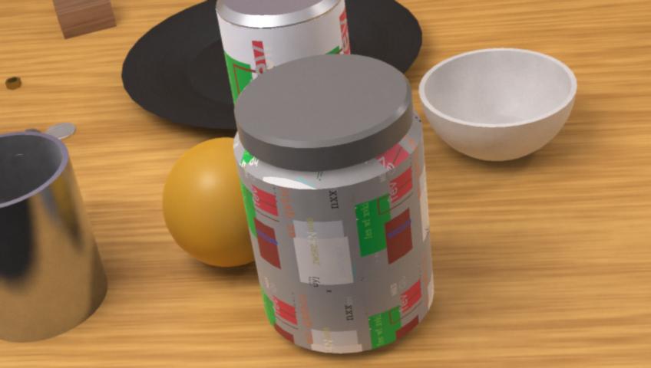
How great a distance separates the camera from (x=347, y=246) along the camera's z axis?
0.442 m

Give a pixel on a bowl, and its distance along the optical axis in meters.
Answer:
(498, 100), 0.634 meters

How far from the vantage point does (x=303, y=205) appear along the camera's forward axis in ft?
1.414

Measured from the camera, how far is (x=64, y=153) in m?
0.504

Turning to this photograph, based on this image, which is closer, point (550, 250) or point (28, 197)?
point (28, 197)

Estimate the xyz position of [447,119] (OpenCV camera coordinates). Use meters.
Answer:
(0.067, -0.035, 0.571)

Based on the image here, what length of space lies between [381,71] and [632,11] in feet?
1.122

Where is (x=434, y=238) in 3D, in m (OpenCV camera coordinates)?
(0.058, 0.029, 0.549)

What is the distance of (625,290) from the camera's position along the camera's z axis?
0.500m

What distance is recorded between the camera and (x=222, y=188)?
506mm

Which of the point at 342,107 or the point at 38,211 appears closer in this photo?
the point at 342,107

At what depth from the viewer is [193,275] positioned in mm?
546

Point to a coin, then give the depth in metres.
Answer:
[61,130], 0.682 metres

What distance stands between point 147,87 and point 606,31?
1.030ft

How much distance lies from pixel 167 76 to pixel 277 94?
0.276m

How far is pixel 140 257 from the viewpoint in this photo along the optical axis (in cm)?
56.4

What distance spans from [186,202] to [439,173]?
0.160 metres

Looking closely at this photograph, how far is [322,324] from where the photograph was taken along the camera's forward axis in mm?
469
